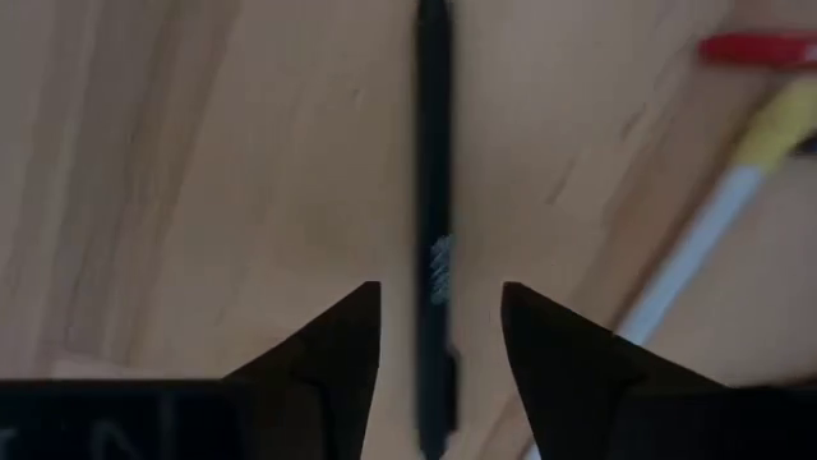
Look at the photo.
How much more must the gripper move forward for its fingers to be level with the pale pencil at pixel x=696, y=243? 0.017 meters
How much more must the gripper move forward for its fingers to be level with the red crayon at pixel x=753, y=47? 0.016 meters
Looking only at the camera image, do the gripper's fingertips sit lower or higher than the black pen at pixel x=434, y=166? lower
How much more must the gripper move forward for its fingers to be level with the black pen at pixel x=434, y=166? 0.005 meters
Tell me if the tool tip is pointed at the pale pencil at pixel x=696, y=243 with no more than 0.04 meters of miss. no
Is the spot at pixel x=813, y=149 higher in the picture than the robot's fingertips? yes
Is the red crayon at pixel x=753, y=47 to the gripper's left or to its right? right
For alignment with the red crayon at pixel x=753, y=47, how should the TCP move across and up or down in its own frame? right by 0.076 meters and up by 0.064 meters
